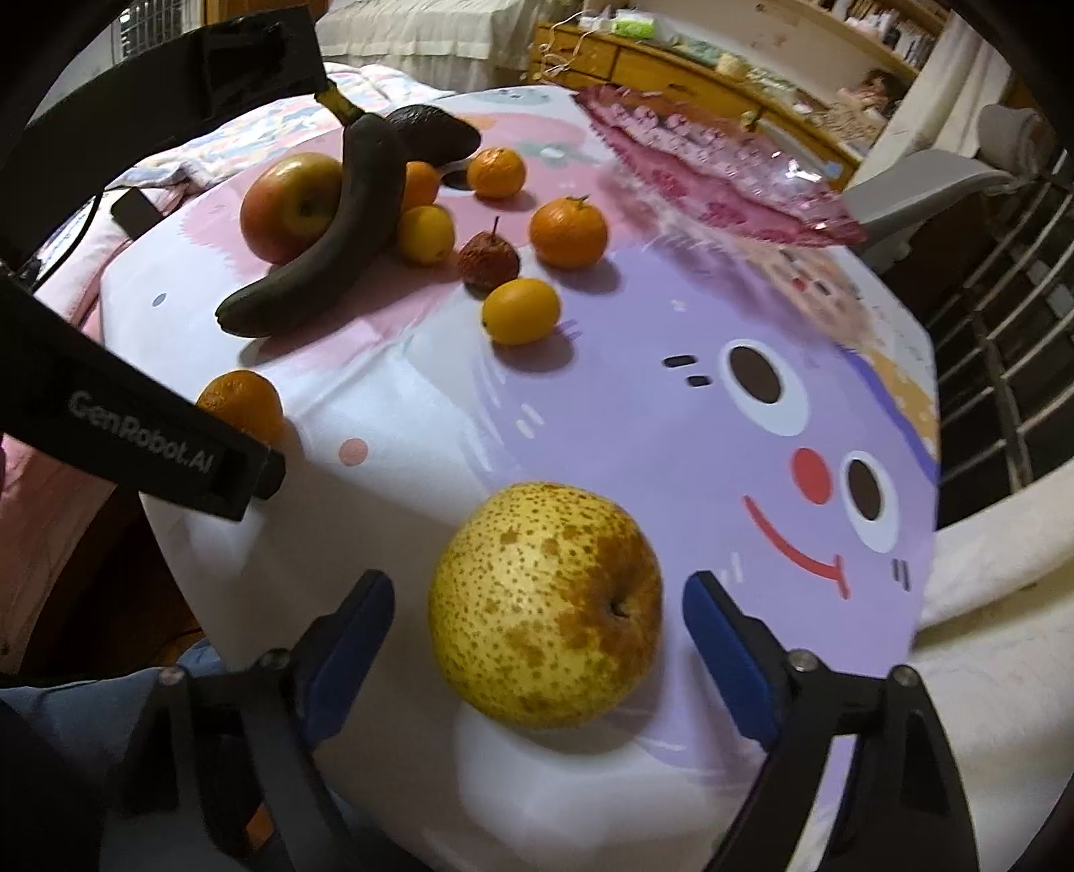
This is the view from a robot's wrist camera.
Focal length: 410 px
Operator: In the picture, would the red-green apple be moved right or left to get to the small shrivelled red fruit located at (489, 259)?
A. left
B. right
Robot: B
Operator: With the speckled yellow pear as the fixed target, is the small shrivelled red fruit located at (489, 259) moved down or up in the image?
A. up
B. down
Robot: B
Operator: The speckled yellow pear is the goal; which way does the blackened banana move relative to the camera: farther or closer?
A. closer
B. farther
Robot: A
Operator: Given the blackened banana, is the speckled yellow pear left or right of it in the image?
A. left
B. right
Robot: B
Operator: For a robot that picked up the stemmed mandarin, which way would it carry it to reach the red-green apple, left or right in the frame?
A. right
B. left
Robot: B
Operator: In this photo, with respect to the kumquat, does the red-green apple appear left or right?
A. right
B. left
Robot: B
